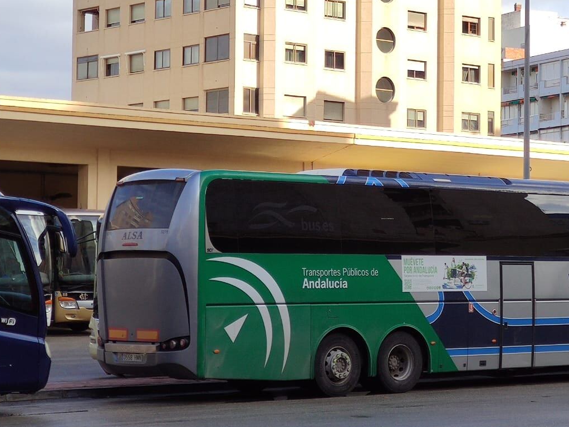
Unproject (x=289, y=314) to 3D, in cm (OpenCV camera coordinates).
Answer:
(7, 134, 1864)

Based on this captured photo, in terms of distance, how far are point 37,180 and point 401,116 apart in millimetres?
26128

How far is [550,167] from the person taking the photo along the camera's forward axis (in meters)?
49.2

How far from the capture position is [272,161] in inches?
1796

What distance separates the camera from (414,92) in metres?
72.1

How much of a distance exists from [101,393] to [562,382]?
7432 mm

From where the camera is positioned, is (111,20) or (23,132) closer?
(23,132)

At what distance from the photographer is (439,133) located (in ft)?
147

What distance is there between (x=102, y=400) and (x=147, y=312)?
1.71 m

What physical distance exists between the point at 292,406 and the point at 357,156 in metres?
27.8

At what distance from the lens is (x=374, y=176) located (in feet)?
65.8

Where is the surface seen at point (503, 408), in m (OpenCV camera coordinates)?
(2.74, 2.44, 17.39)

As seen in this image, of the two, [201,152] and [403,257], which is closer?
[403,257]

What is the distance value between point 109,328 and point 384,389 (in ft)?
13.4

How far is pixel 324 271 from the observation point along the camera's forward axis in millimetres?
19090

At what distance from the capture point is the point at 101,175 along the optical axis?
42.5 m

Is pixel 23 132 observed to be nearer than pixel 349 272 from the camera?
No

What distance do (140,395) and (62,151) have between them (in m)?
22.8

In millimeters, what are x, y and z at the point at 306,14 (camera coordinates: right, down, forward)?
(1068, -9688, 67952)

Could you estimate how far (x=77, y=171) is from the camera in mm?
47631

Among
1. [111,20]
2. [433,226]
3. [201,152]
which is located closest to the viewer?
[433,226]

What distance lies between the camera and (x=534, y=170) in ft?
159

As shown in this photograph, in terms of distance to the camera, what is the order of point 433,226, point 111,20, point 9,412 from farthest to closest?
point 111,20 → point 433,226 → point 9,412
